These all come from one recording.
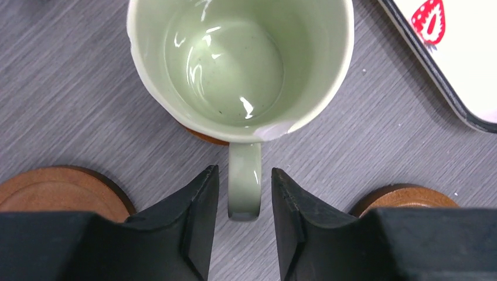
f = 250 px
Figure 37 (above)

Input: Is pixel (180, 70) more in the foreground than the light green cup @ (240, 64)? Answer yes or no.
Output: Yes.
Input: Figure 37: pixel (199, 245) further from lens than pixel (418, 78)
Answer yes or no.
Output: No.
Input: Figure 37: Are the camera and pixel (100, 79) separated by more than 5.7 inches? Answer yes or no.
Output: Yes.
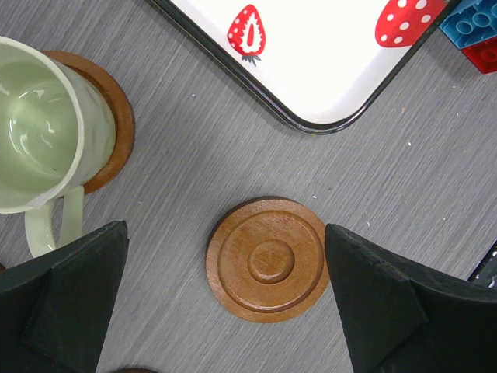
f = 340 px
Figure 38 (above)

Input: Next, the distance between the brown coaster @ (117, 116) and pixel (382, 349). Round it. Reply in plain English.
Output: A straight line from the brown coaster @ (117, 116) to pixel (382, 349) would be 9 inches long.
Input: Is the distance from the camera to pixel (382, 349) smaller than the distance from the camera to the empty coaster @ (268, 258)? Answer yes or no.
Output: Yes.
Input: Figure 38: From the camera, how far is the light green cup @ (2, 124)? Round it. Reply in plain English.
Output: Relative to the camera, the light green cup @ (2, 124) sits at a depth of 9 inches.
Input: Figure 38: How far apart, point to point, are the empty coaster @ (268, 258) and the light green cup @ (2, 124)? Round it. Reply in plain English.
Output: The real-world distance between the empty coaster @ (268, 258) and the light green cup @ (2, 124) is approximately 9 inches.
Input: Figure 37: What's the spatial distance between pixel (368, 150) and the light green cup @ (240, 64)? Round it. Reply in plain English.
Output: From pixel (368, 150) to the light green cup @ (240, 64) it is 5 inches.
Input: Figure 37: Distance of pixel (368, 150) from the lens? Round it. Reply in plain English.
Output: The z-distance from the camera to pixel (368, 150) is 8 inches.
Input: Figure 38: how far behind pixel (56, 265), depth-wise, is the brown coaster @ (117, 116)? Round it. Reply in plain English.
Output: The depth offset of the brown coaster @ (117, 116) relative to pixel (56, 265) is 6 inches.
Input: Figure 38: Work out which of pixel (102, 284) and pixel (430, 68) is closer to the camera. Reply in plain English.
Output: Of the two, pixel (102, 284) and pixel (430, 68), the one nearest the camera is pixel (102, 284).
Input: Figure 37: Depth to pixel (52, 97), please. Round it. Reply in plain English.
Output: The camera sees pixel (52, 97) at a depth of 7 inches.
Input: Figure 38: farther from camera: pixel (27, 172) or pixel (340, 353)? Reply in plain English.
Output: Between pixel (340, 353) and pixel (27, 172), the one that lies farther from the camera is pixel (340, 353).
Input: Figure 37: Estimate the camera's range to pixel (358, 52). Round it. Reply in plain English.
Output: Pixel (358, 52) sits 8 inches from the camera.
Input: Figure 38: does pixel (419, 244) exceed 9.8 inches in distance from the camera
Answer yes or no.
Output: Yes.
